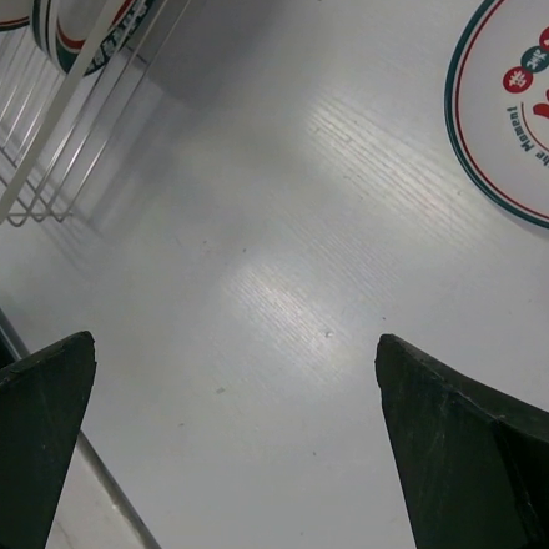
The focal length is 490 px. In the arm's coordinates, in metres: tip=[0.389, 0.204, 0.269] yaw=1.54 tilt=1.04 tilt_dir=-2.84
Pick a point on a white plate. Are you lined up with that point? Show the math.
White plate: pixel (544, 80)
Where the gripper would land, going straight down: (413, 329)
Offset right in the image: about 0.093 m
Offset up in the image: about 0.169 m
Image right, in the arm's axes = (cos(yaw), sin(yaw)) = (cos(1.54), sin(1.54)) = (0.031, 1.000)
Image up, in the arm's axes = (-sin(yaw), cos(yaw)) = (-1.000, 0.031)
Move = offset right * image right + offset up * image up = 0.093 * (0.031, 1.000) + 0.169 * (-1.000, 0.031) = (-0.166, 0.098) m
New position = tip + move = (0.389, 0.204) + (-0.166, 0.098) = (0.223, 0.302) m
Distance to move = sqrt((-0.166)^2 + 0.098^2) = 0.193 m
Lined up (within 0.02 m)? 0.193 >= 0.02, so no
